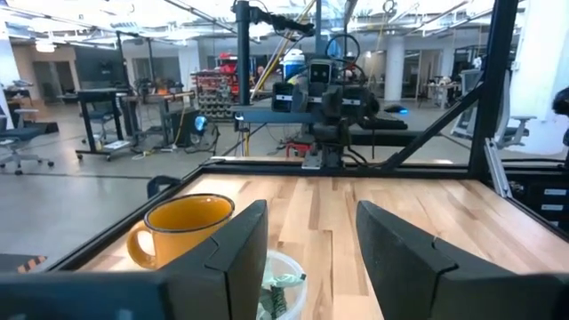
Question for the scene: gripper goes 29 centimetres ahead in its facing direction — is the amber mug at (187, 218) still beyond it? No.
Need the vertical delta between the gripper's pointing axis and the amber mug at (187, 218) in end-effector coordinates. 12.8 centimetres down.
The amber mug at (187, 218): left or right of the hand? Left.
